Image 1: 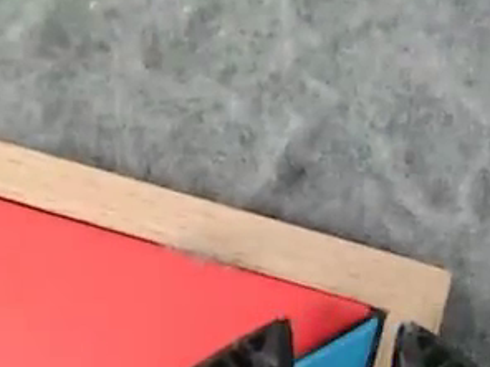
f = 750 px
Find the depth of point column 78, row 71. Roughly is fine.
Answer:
about 157 millimeters
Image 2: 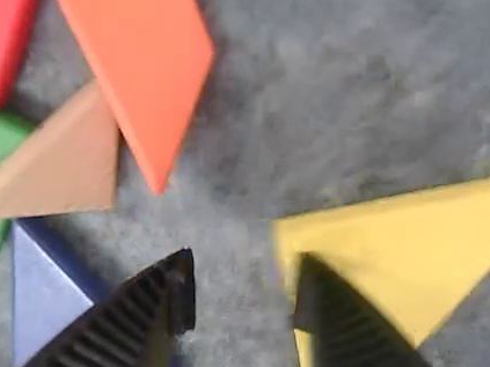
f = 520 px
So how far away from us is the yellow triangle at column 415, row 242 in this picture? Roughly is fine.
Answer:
about 132 millimeters
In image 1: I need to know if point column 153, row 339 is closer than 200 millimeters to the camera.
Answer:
yes
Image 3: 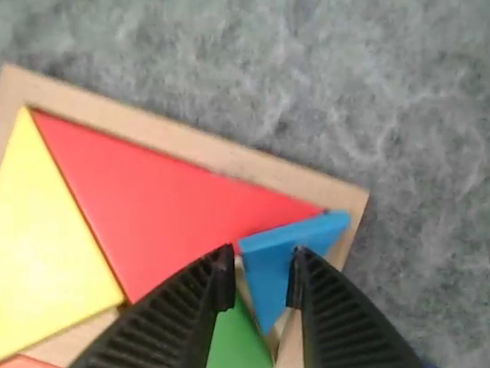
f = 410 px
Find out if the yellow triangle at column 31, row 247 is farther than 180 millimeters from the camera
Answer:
no
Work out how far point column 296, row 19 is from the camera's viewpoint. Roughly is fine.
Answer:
about 141 millimeters
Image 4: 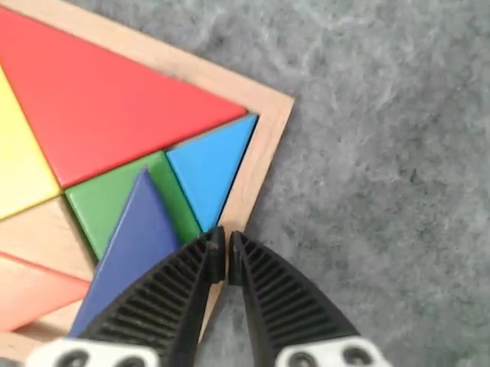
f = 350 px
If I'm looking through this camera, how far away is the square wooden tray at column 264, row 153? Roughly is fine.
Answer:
about 126 millimeters
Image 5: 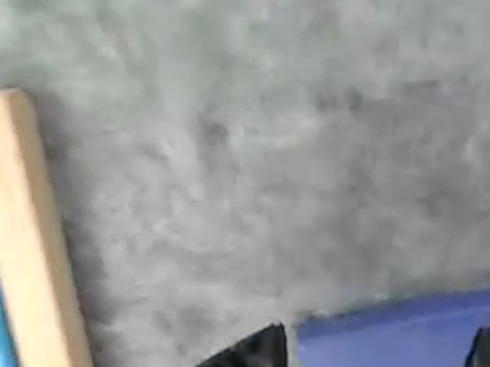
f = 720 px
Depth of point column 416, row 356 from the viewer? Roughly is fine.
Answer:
about 137 millimeters
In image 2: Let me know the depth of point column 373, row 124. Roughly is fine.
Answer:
about 127 millimeters
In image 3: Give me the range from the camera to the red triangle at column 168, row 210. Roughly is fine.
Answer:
about 134 millimeters
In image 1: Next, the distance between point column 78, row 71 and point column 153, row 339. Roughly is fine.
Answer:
about 57 millimeters
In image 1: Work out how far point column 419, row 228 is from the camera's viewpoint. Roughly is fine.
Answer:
about 146 millimeters
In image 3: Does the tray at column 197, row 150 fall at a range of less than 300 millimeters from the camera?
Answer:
yes
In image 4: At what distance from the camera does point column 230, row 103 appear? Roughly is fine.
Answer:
about 123 millimeters
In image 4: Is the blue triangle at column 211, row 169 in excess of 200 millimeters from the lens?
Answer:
no
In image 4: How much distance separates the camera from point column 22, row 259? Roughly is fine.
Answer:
about 117 millimeters
